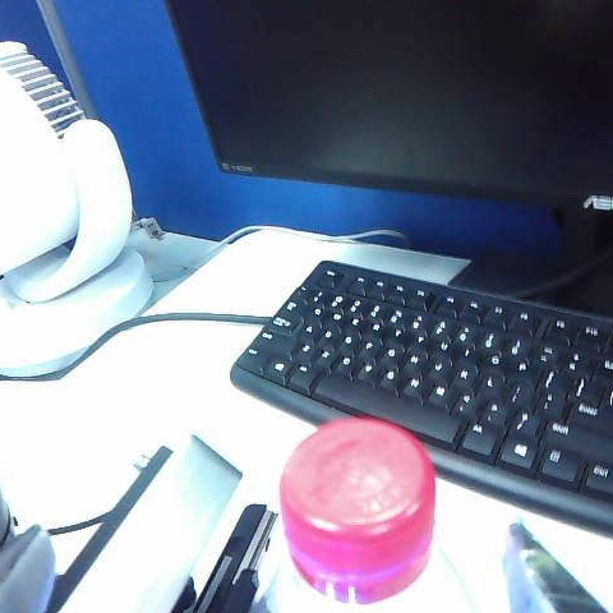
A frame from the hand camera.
With respect to the gripper, is the keyboard seen at (586, 420) located on the left or on the right?
(A) left
(B) right
Answer:
(B)
How far is the keyboard seen at (586, 420) in front of your fingers, counting only the gripper's forward direction?
(A) 43.8 cm
(B) 20.4 cm
Answer:
(B)
